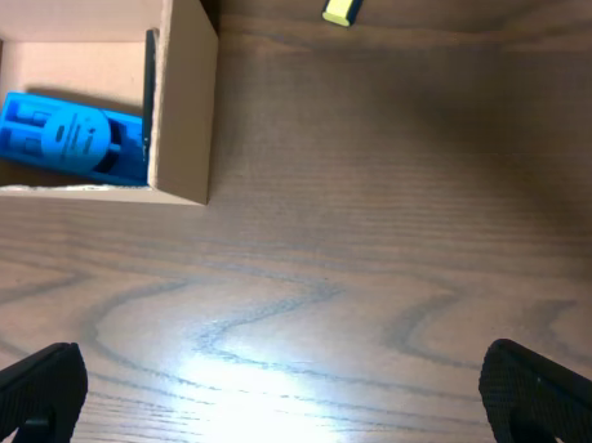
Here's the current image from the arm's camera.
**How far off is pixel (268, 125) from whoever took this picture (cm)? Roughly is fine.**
32 centimetres

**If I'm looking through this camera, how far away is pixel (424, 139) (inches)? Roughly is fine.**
12 inches

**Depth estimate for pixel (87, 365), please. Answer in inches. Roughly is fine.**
13 inches

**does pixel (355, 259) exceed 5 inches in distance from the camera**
Yes

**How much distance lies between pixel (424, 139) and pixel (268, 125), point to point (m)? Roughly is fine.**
0.12 metres

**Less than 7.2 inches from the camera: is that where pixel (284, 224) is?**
No

